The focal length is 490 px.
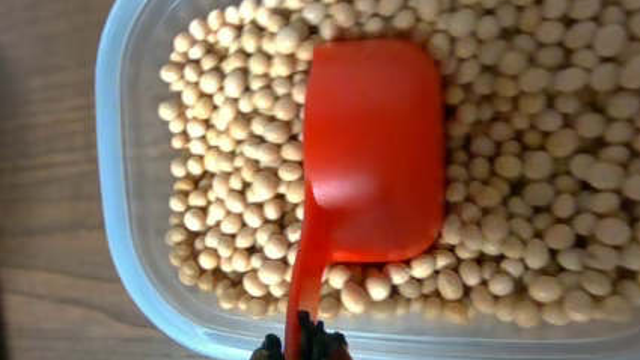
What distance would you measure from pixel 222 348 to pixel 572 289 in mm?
90

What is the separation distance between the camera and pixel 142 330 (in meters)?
0.221

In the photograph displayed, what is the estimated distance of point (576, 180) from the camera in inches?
4.81

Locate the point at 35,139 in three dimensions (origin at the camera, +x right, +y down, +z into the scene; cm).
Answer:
(-14.0, -2.0, 23.1)

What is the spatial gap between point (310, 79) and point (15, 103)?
0.182 meters

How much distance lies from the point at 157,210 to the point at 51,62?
0.427 ft

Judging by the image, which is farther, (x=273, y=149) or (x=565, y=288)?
(x=273, y=149)

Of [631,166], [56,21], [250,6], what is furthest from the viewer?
[56,21]

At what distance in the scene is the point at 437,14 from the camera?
130mm

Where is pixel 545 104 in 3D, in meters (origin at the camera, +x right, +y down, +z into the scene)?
(0.055, -0.018, 0.125)

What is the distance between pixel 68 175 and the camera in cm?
22.7

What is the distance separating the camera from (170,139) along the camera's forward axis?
149 mm

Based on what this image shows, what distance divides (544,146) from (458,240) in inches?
1.22

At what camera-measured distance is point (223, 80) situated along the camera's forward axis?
0.147m

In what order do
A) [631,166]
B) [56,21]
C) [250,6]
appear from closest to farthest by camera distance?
[631,166], [250,6], [56,21]

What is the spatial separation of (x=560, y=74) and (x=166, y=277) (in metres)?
0.117

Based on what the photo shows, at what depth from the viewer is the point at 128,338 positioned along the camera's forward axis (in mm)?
223

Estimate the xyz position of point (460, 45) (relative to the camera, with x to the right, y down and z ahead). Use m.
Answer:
(0.035, -0.034, 0.129)

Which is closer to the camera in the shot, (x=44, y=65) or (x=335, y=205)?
(x=335, y=205)

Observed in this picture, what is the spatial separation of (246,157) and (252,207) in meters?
0.015

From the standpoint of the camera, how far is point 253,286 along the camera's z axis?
0.459 feet

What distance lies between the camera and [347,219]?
0.123 meters

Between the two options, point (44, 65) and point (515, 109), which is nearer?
point (515, 109)
